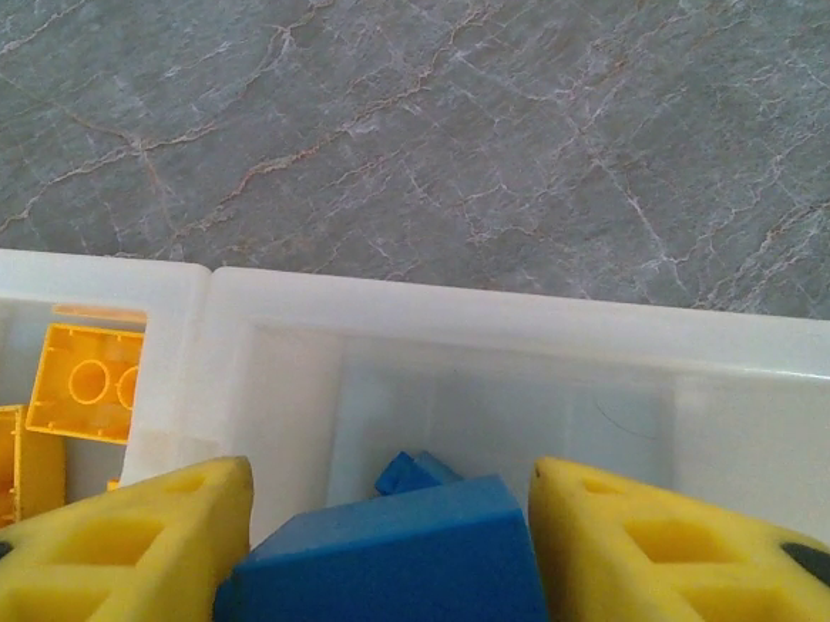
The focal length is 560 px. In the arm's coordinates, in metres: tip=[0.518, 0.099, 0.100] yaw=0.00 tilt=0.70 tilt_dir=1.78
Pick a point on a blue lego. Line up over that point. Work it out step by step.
Blue lego: at (407, 565)
Going straight down, the gripper lands at: (393, 485)
Offset right in the picture ≈ 0.005 m
Offset up in the picture ≈ -0.007 m
Picture right, in the arm's axes = (cos(yaw), sin(yaw)) = (cos(0.00), sin(0.00)) = (1.000, 0.000)
Picture up, in the arm's axes = (-sin(yaw), cos(yaw)) = (0.000, 1.000)
Move = offset right × picture right + offset up × picture up = 0.005 × (1.000, 0.000) + (-0.007) × (0.000, 1.000) = (0.005, -0.007) m
New position = tip + move = (0.518, 0.099) + (0.005, -0.007) = (0.523, 0.092) m
Length of the move = √(0.005² + (-0.007)²) = 0.009 m
Already lined up (within 0.02 m)? 0.009 < 0.02, so yes
